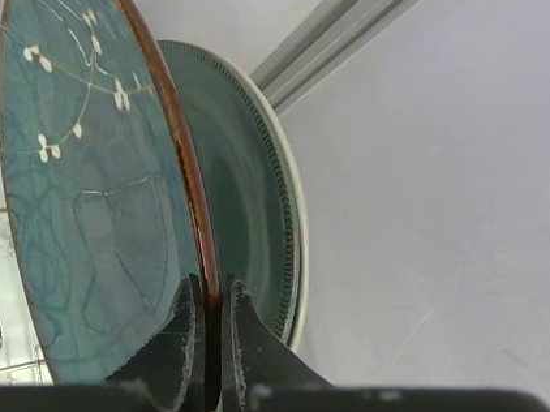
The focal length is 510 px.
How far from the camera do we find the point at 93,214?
20.9 centimetres

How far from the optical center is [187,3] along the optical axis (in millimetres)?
307

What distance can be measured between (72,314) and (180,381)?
18.0 cm

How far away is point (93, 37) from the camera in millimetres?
177

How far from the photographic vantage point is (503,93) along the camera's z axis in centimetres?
27.7

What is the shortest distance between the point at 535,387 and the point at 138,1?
305mm

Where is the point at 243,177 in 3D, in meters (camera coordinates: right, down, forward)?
(-0.016, -0.013, 0.245)

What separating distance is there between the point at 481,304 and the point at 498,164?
80 mm

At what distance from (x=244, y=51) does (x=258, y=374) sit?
13.24 inches

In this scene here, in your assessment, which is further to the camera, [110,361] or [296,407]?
[110,361]

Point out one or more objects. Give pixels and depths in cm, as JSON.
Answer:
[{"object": "dark teal plate", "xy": [245, 194], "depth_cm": 24.5}]

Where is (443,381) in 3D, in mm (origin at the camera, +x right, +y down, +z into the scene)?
(105, 110, 326)

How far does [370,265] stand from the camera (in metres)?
0.370

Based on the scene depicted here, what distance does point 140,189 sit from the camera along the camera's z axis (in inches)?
7.05

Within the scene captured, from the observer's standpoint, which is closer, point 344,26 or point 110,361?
point 110,361

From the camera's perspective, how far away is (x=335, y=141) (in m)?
0.387

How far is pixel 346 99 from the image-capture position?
37.3 centimetres

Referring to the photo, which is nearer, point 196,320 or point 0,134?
point 196,320
